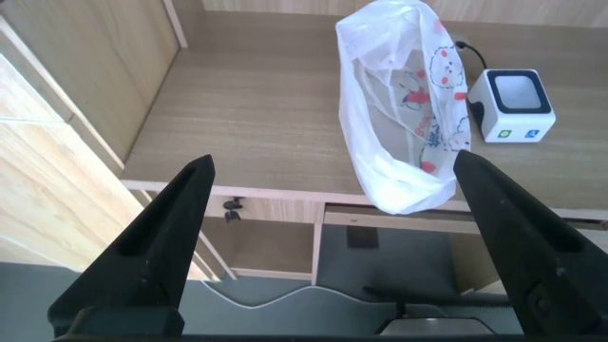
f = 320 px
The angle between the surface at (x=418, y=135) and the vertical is 85 degrees.
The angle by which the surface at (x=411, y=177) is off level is 74 degrees.
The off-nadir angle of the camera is 34 degrees.
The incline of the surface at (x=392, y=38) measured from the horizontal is 86 degrees.
